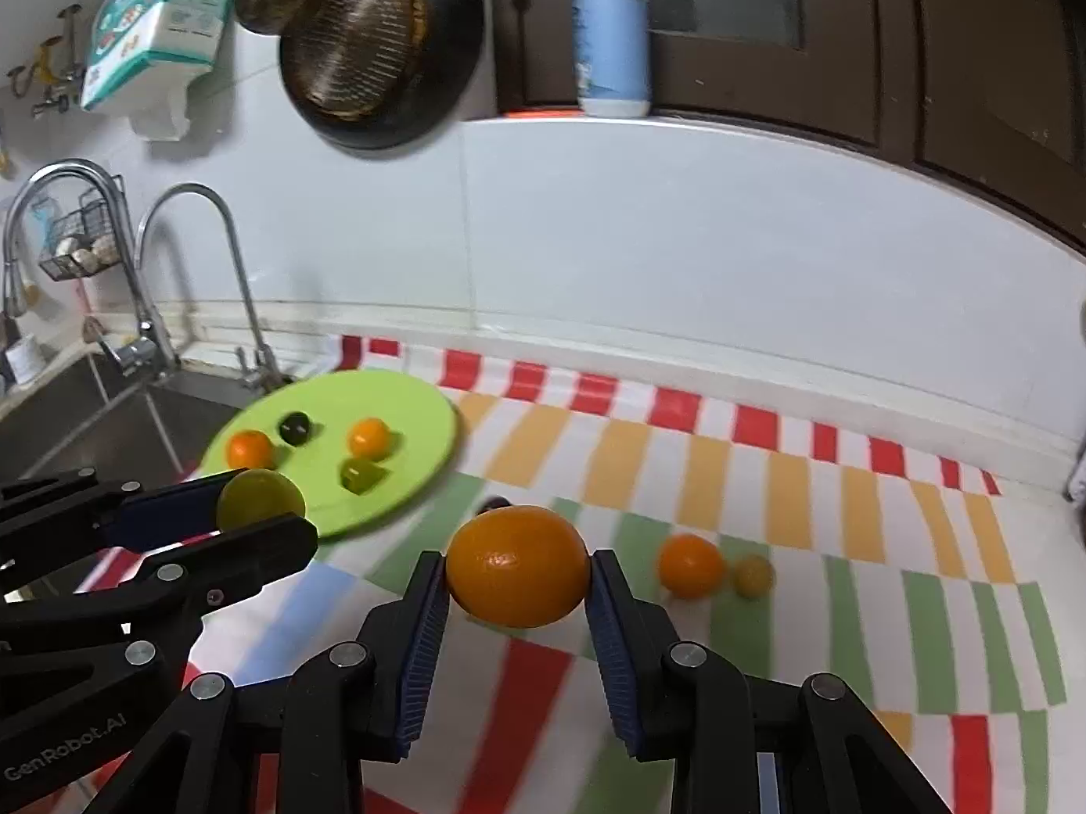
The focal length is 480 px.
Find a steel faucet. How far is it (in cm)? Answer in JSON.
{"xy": [264, 374], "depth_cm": 47.6}
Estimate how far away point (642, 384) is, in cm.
42.3
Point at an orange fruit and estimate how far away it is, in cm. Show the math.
Location: (516, 565)
Opposite edges: (445, 566), (588, 566)
Size in pixels = 588 − 445 = 143 px
Real size ≈ 3.5 cm
Distance = focal length × real size / size in pixels = 480 × 3.5 / 143 = 11.7 cm
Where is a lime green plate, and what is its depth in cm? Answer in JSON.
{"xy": [420, 417], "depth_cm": 40.2}
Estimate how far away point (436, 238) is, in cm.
43.2
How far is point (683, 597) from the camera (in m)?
0.25
